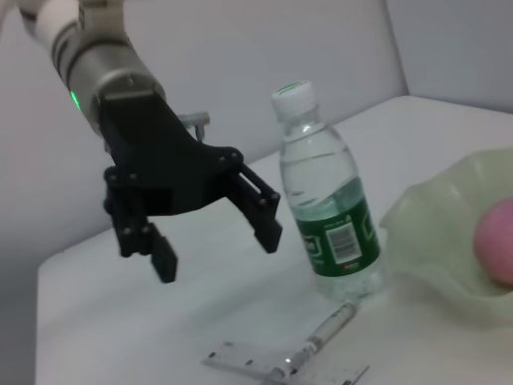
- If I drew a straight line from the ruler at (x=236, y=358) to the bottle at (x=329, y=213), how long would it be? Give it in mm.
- 135 millimeters
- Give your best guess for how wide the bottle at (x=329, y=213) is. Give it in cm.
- 5.9 centimeters
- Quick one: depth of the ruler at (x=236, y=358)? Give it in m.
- 0.471 meters
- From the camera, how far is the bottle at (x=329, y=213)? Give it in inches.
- 17.7 inches
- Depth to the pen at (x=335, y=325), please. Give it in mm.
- 458 millimeters
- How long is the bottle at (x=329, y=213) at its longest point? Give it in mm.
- 181 millimeters
